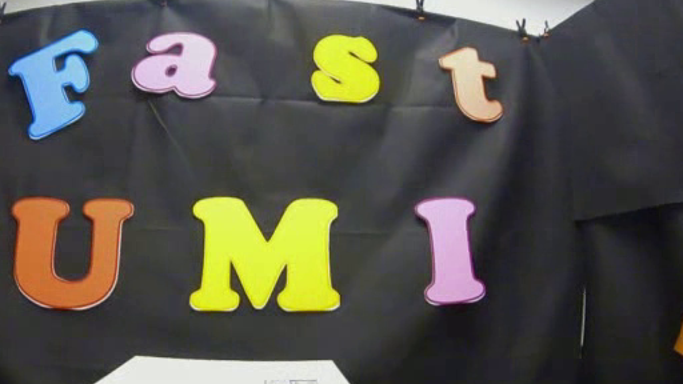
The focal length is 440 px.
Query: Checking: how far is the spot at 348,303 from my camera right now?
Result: The camera is 0.909 metres from the spot at 348,303.
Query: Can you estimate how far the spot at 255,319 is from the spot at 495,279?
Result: I'd say 0.595 metres.
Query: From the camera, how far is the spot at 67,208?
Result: Roughly 0.827 metres.
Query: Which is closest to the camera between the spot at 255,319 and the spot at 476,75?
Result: The spot at 255,319, it seems.
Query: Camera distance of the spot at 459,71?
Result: It's 1.180 metres away.
